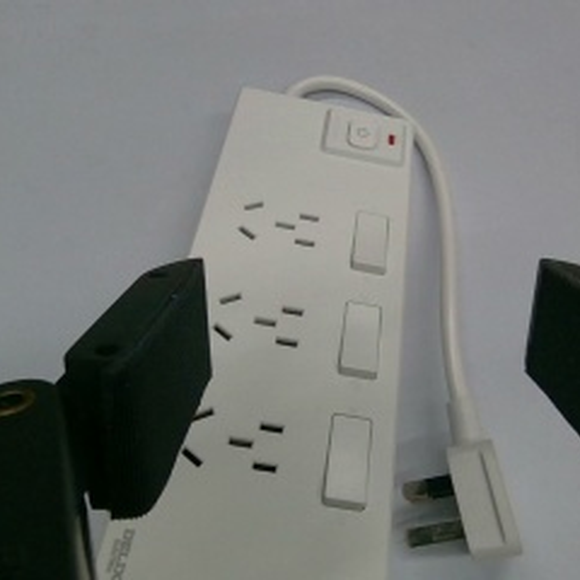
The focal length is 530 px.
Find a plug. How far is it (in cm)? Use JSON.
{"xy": [486, 525], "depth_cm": 16.1}
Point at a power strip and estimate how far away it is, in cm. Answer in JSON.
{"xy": [274, 511], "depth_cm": 16.1}
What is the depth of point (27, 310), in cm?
20.4
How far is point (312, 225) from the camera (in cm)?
21.5
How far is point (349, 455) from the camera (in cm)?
17.2
